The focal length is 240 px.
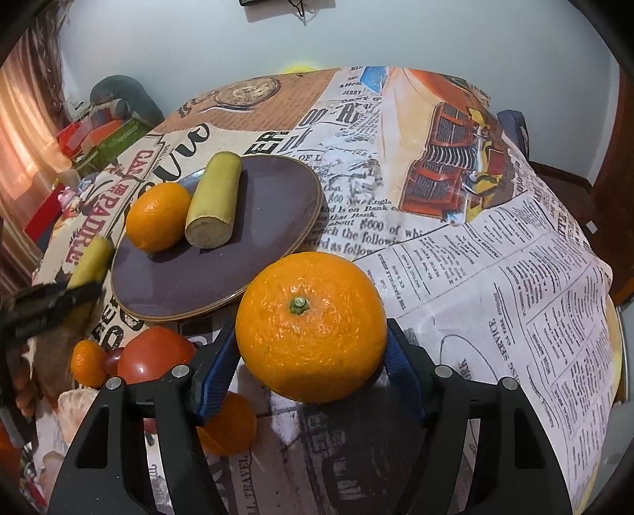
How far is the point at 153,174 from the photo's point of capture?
0.897 feet

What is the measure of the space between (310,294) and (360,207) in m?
0.106

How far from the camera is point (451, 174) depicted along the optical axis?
7.19 inches

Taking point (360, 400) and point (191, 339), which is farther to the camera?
point (191, 339)

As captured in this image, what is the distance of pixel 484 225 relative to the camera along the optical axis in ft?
0.473

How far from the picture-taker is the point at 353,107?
29.3 centimetres

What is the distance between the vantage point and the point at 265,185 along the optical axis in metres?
0.206

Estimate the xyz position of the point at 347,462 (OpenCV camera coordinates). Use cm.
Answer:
(1.8, 9.3, 8.5)

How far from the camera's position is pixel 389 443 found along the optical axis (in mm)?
87

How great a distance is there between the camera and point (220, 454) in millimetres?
81

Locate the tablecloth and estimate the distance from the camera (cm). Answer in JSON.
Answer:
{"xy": [495, 277], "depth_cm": 11.6}

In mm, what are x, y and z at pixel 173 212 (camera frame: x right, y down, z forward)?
(-102, -38, 162)

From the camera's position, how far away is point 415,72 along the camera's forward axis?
1.034 ft

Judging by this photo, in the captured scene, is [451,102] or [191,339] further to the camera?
[451,102]

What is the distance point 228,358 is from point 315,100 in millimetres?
403

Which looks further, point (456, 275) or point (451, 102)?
point (451, 102)

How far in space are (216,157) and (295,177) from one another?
0.082m

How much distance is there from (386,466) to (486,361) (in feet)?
0.242
